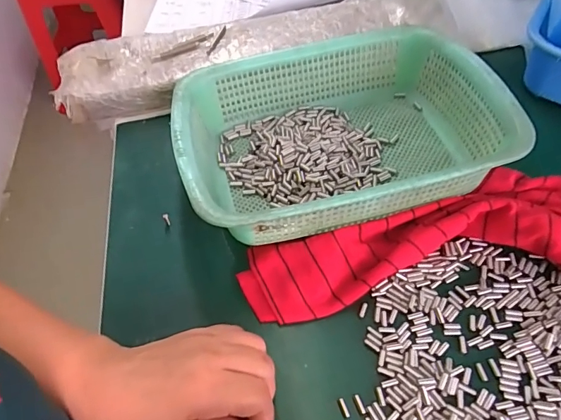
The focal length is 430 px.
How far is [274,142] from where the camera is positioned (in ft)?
1.481

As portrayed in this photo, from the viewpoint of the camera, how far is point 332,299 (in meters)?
0.362

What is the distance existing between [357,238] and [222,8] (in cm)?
47.1

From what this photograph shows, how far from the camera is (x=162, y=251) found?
421 mm

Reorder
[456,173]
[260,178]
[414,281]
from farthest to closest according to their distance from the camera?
[260,178] > [414,281] > [456,173]

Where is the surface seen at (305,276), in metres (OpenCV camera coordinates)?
(0.021, 0.057, 0.371)

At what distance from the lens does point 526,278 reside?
14.57 inches

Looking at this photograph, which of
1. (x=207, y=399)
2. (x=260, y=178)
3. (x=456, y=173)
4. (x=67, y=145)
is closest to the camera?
(x=207, y=399)

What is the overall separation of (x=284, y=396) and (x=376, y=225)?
160 mm

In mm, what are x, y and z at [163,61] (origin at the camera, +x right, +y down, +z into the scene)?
(-141, -178, 519)

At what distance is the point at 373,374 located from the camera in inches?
13.04

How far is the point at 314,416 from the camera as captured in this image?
0.315 metres

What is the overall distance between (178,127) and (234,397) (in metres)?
0.235

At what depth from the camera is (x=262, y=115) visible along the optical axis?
0.498 m

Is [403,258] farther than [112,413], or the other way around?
[403,258]

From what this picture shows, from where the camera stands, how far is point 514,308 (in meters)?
0.355

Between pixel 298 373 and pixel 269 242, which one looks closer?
pixel 298 373

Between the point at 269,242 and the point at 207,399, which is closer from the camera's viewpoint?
the point at 207,399

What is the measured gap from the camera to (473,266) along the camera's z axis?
38.1 cm

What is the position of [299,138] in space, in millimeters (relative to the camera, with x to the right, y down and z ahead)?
(20, -76, 458)

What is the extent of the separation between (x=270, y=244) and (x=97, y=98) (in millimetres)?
273

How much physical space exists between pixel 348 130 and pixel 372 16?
197 mm

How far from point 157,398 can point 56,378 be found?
6.7 centimetres
